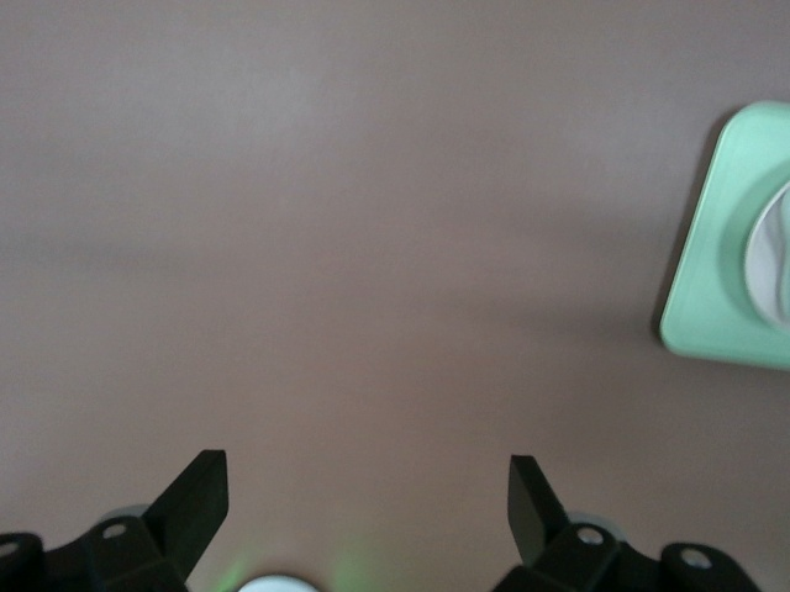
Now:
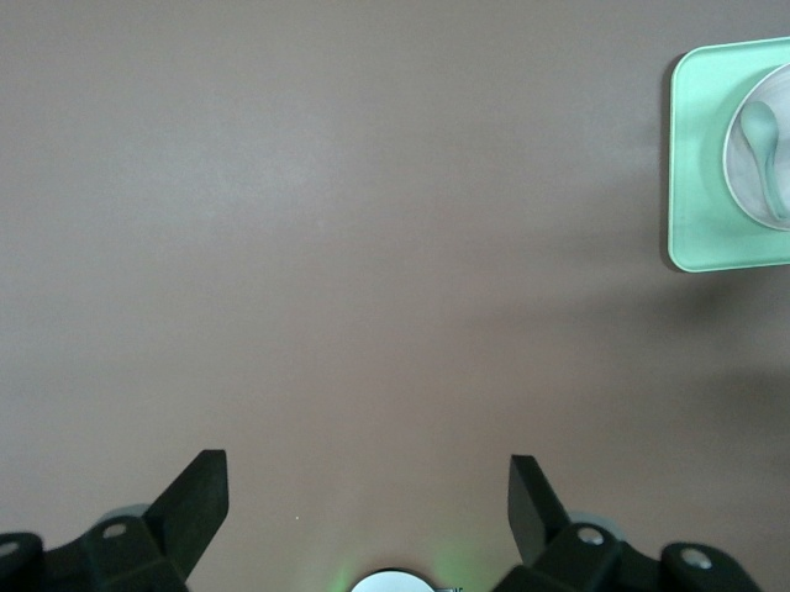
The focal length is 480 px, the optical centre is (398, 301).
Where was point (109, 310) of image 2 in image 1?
[15, 240]
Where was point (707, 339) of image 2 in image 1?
[674, 422]
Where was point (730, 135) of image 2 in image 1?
[767, 212]
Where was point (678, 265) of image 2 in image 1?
[666, 343]
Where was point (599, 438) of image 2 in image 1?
hidden
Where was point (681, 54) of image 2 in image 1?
[742, 105]
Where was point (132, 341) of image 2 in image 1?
[39, 282]
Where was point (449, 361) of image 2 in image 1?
[394, 384]
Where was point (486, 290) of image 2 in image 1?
[452, 318]
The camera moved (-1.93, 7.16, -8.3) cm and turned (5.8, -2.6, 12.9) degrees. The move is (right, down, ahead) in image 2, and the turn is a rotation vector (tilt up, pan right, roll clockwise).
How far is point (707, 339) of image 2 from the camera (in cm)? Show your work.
In image 1: (674, 422)
Lens distortion: small
Without the rotation = (674, 422) rotated by (-5.8, 2.6, -12.9) degrees = (738, 407)
Disparity in y = 407 − 339 = 68 px
Pixels from centre = 407 − 301 = 106 px
Depth = (focal length × move down − pixels from centre × move ahead) ÷ disparity = (480 × 7.16 − 106 × (-8.3)) ÷ 68 = (3436.8 − (-879.8)) ÷ 68 = 4316.6 ÷ 68 = 63.5 cm
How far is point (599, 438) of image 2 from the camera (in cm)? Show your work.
In image 1: hidden, so can't triangulate
Estimated depth ≈ 66.1 cm
